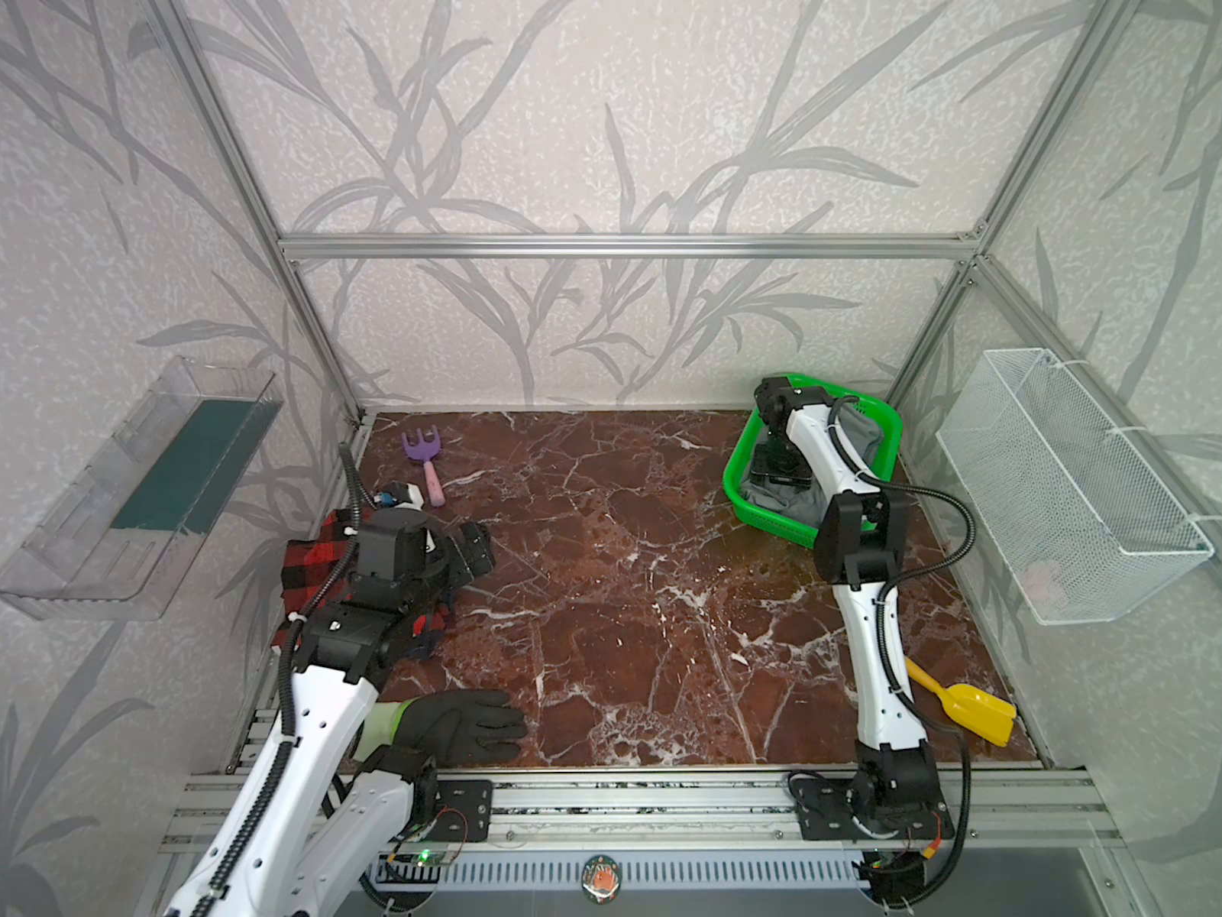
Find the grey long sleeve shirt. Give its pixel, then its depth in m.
(858, 427), 1.095 m
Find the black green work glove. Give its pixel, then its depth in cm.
(403, 736), 81.4 cm
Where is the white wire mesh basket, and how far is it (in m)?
(1100, 534), 0.621 m
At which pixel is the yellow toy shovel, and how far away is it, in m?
(978, 712), 0.835 m
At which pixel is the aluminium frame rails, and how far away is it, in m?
(576, 811), 0.767 m
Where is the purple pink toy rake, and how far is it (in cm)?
(425, 448), 117.0 cm
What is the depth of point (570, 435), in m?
1.213
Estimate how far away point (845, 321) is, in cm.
112.8
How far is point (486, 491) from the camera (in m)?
1.113
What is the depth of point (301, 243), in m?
0.965
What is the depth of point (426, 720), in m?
0.826
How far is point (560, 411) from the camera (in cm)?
126.2
